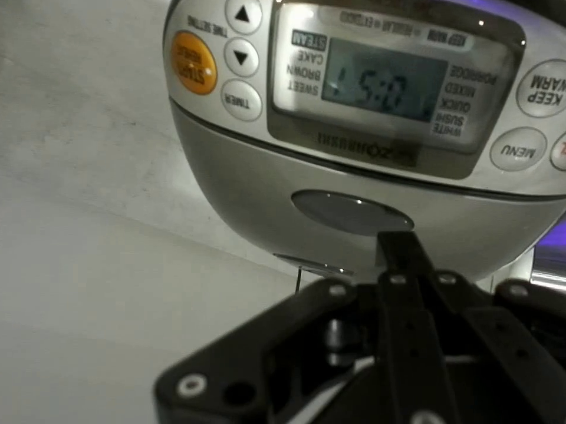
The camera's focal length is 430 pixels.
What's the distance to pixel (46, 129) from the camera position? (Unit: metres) 0.693
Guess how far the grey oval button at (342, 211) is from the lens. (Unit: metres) 0.205
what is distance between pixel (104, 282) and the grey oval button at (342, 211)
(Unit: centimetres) 60.0
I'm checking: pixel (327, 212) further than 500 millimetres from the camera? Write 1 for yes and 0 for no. 0
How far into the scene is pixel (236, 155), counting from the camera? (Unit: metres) 0.203
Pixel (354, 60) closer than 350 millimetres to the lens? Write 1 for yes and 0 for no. 1
